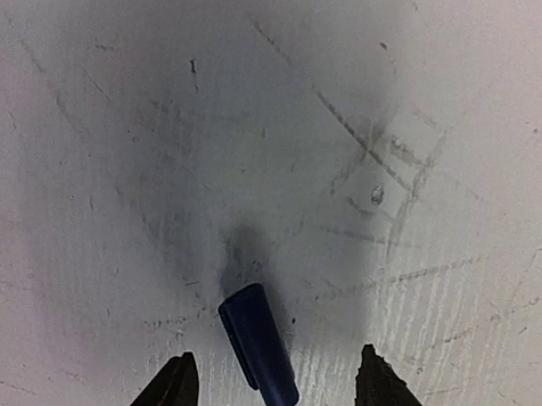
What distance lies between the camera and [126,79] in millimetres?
100

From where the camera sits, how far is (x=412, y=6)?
0.101m

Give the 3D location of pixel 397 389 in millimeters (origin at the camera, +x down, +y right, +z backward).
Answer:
(41, 27, -75)

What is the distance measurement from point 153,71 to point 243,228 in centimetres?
5.1

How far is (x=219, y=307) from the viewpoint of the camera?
11.1 centimetres

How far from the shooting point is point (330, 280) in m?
0.113

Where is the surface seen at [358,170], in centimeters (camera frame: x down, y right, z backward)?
(-0.9, 2.5, -10.8)

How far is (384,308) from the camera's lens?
0.380 feet

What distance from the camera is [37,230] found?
10.5 centimetres

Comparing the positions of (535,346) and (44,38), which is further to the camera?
(535,346)

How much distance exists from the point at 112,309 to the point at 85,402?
0.043 metres

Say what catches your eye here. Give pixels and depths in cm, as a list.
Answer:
- blue cap (257, 348): 10.6 cm

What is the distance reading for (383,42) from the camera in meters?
0.102

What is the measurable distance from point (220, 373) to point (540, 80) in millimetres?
146

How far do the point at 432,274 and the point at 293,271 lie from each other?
1.77 inches

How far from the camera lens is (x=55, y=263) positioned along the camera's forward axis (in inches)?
4.22
